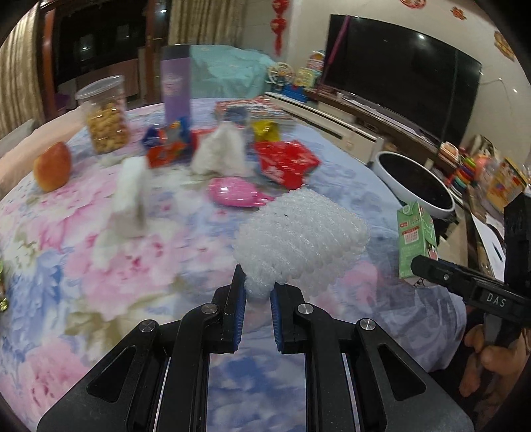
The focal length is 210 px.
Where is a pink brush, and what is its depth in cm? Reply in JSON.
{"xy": [234, 192], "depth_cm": 22.9}
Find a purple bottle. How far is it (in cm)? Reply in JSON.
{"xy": [176, 86], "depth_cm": 31.8}
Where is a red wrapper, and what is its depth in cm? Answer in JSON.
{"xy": [285, 161], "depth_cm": 23.2}
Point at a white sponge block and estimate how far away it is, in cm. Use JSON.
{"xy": [129, 196], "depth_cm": 16.2}
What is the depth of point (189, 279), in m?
0.16
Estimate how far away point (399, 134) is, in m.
0.95
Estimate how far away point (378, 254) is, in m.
0.20
